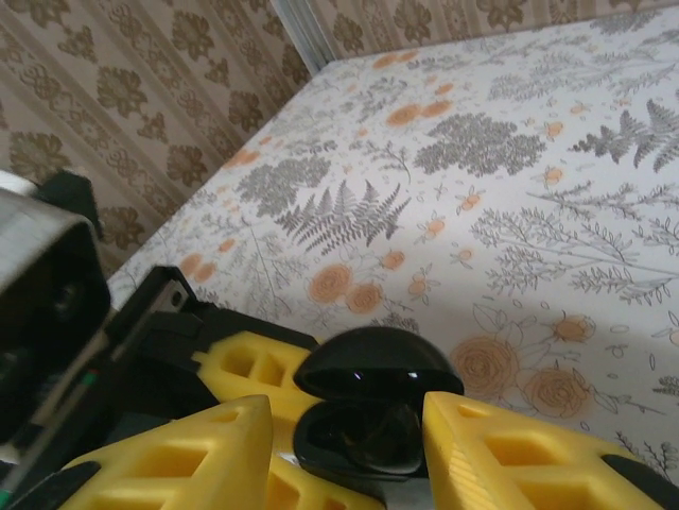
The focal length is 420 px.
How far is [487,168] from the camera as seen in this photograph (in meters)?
0.35

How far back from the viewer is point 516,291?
0.26 m

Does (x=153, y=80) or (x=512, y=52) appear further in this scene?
(x=153, y=80)

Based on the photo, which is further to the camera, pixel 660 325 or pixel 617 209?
pixel 617 209

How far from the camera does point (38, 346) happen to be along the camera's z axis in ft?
0.32

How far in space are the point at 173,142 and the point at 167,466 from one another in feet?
2.17

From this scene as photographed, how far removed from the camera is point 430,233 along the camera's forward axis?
0.33 metres

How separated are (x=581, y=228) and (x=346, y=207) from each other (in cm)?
21.0

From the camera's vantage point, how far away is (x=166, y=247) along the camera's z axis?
1.795 ft

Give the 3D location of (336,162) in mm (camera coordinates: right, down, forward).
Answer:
(-7, -107, 479)

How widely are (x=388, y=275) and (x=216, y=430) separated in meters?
0.26

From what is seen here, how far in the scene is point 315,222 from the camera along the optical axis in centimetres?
41.8

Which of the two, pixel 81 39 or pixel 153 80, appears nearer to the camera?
pixel 81 39

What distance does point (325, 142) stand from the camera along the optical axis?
0.53 m

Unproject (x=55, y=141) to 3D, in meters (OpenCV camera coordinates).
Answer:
(-0.386, -0.152, 0.552)

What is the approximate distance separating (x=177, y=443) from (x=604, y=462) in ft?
0.22

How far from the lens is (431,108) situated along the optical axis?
0.46m
